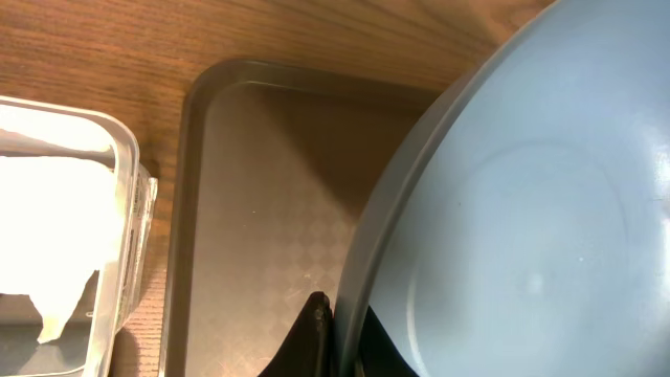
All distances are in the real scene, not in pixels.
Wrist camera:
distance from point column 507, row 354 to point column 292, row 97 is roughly 22.4 centimetres
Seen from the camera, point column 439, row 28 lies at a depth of 32.5 centimetres.
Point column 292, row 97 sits 27.5 centimetres from the camera.
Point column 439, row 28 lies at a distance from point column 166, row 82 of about 24.8 centimetres.
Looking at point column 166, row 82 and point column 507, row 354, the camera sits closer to point column 507, row 354.
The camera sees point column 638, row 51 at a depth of 10.8 centimetres.
